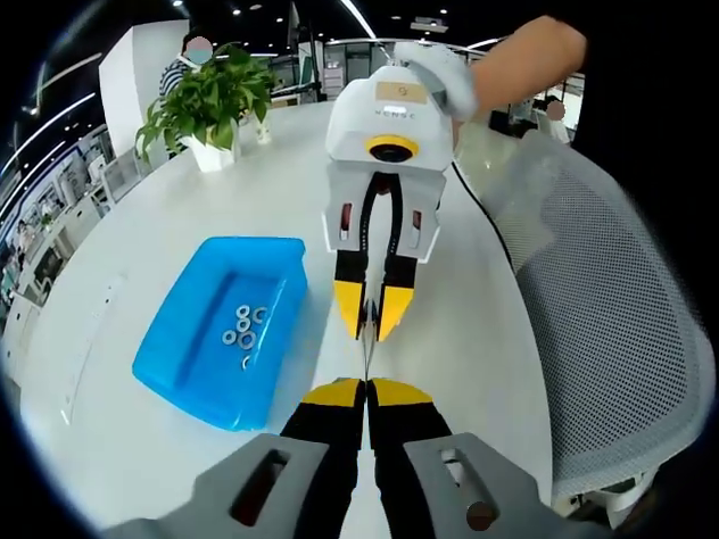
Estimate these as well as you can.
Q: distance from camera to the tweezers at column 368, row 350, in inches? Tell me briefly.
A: 7.6 in.
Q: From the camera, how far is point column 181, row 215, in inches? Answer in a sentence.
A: It's roughly 14.8 in from the lens.
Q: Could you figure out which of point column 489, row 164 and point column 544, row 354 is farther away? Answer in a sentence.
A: That would be point column 489, row 164.
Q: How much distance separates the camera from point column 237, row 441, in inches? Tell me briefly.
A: 5.2 in, roughly.
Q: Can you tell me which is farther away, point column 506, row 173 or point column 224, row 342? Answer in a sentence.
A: Point column 506, row 173 is the more distant one.
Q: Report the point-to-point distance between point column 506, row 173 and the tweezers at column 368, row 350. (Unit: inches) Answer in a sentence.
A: It's about 13.8 in.
